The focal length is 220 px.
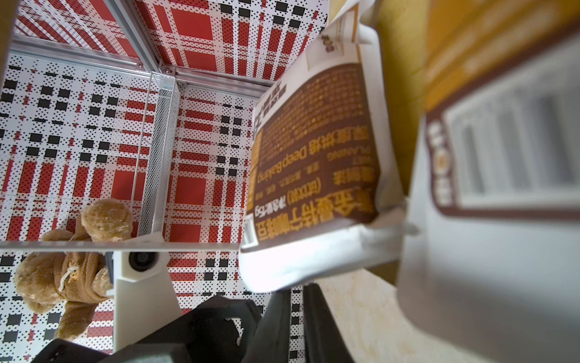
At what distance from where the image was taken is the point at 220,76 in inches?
24.54

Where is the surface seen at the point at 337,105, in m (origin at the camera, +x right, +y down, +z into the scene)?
(0.018, -0.028, 0.085)

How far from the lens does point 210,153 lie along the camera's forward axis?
62.2 centimetres

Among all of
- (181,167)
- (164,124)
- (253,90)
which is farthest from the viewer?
(253,90)

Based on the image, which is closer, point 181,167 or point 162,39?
point 162,39

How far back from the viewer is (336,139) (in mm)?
81

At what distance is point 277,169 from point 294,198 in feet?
0.055

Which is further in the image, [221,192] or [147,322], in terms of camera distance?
[221,192]

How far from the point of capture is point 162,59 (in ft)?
1.847

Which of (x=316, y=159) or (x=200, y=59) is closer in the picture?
(x=316, y=159)

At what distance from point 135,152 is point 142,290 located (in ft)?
1.661

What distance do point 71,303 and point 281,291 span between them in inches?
22.09

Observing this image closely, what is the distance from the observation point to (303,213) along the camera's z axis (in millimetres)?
80

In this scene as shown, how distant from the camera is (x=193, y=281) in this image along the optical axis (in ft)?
1.889

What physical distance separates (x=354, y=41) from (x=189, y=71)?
0.626 meters

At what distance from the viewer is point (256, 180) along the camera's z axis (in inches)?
4.17

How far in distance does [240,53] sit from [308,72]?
52.9cm

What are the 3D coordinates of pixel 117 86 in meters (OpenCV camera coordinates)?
(-0.451, -0.232, 0.582)

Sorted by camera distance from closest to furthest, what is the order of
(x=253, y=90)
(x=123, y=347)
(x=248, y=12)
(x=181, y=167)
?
(x=123, y=347), (x=248, y=12), (x=181, y=167), (x=253, y=90)

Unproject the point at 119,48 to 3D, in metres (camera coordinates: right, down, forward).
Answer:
(-0.413, -0.302, 0.537)

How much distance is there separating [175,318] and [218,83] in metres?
0.576

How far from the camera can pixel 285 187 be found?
90mm

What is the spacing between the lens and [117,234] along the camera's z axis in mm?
404
